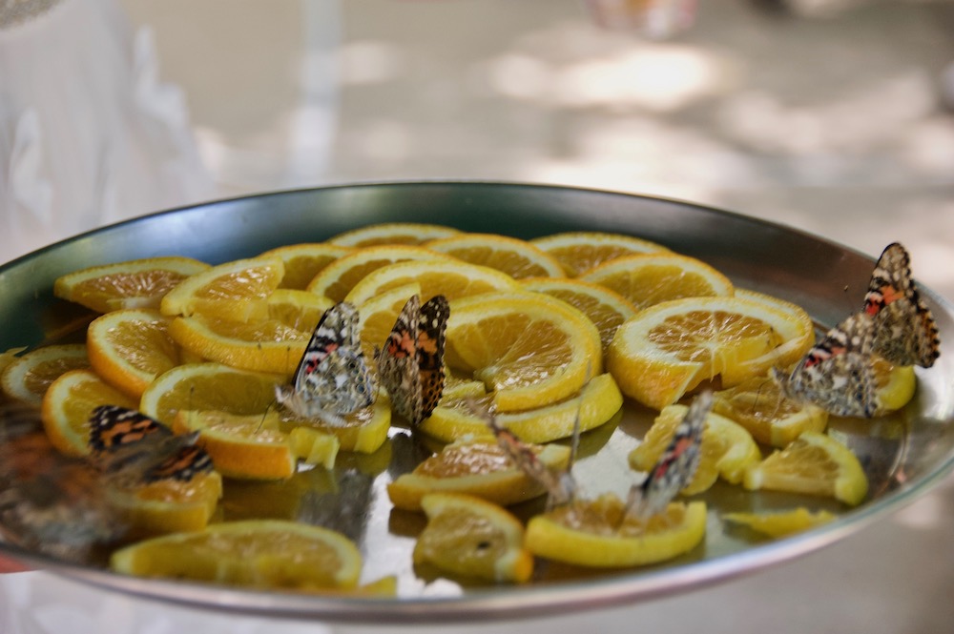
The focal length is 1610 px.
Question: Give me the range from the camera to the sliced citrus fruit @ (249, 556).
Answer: 0.420 meters

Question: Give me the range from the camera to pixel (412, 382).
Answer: 0.482 meters

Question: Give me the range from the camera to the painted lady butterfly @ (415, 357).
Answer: 0.480 meters

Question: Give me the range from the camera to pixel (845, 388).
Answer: 0.482 meters

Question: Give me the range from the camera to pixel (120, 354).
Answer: 0.512 meters

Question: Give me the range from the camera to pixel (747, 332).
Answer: 0.530 meters

